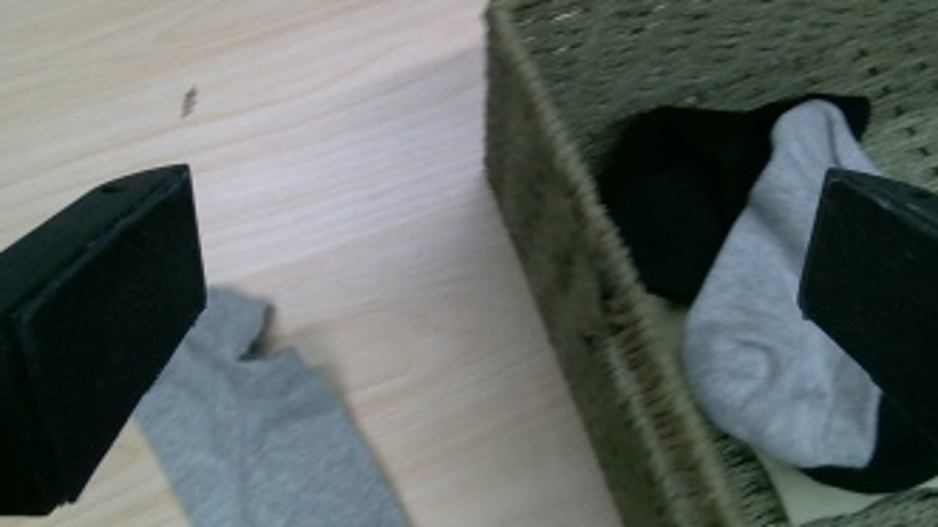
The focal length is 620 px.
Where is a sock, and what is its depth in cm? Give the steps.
Position in the image: (264, 457)
Edges: (175, 486), (334, 393)
Size in the image = √((334 − 175)² + (486 − 393)²) = 184 px
Actual size ≈ 7.2 cm
Depth = focal length × actual size / size in the image = 620 × 7.2 / 184 = 24.3 cm
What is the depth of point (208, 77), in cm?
29.7
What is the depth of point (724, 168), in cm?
23.1
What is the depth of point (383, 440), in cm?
24.5
